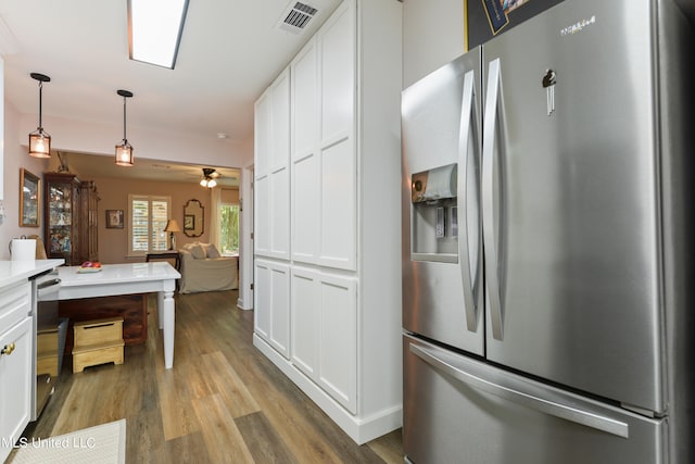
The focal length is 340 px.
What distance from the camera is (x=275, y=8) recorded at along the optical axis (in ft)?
7.09

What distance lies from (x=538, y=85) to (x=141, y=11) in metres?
2.37

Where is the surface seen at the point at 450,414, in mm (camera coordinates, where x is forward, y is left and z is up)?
(1318, -397, -706)

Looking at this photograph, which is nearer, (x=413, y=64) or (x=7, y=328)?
(x=7, y=328)

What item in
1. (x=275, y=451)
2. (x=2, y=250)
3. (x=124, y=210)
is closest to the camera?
(x=275, y=451)

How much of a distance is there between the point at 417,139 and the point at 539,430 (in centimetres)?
115

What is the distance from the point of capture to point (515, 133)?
3.59ft

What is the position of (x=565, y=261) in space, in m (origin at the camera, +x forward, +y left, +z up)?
(0.97, -0.62, -0.08)

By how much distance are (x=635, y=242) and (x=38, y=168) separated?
6.35 meters

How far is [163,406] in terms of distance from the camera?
225cm

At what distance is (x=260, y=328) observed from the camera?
10.9ft

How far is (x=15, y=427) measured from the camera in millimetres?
1676

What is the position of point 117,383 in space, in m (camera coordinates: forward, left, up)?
(2.62, 1.76, -1.16)

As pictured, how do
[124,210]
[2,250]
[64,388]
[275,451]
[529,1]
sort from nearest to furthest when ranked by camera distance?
1. [529,1]
2. [275,451]
3. [64,388]
4. [2,250]
5. [124,210]

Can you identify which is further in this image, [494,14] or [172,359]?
[172,359]

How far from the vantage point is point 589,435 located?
918 mm

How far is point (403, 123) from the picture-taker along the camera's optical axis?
160 centimetres

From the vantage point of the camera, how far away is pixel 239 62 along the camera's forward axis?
282 cm

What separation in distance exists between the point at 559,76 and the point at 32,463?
2.78m

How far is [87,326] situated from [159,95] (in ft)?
7.50

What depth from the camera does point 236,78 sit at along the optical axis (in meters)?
3.10

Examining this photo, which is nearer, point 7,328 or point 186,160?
point 7,328

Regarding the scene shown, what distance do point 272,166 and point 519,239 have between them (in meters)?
2.42
